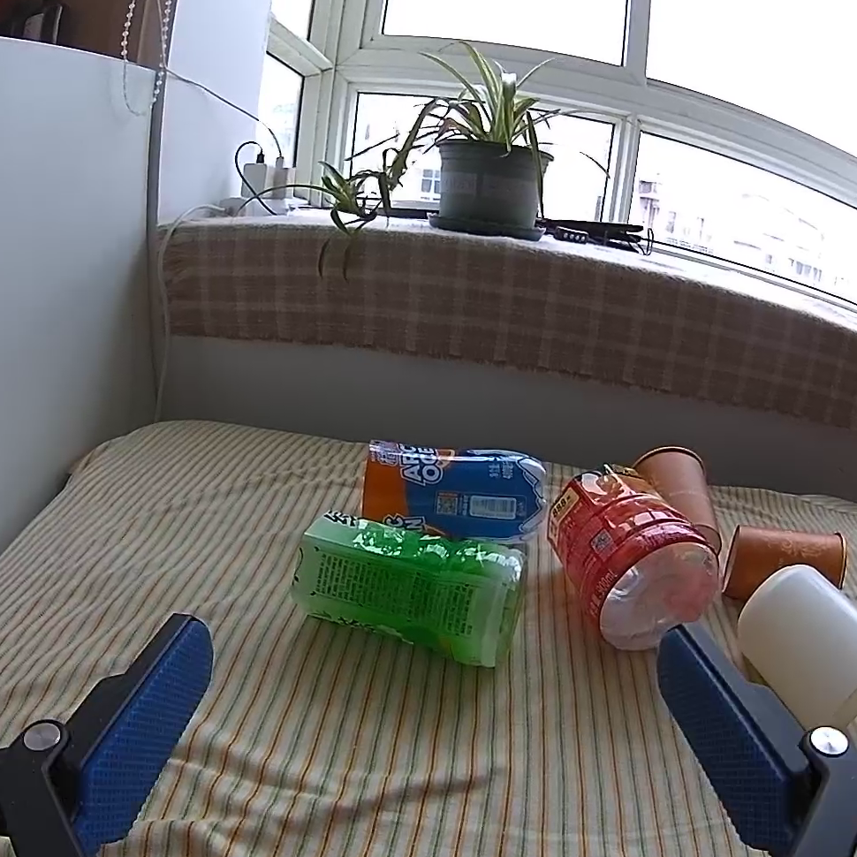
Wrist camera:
<question>Would the robot find the green bottle too wide for its fingers, which open to 7 cm?
1: Yes
2: No</question>
<answer>2: No</answer>
<question>Someone wants to drag the white cup to the green bottle. Do they drag it right or left in the picture?
1: left
2: right</question>
<answer>1: left</answer>
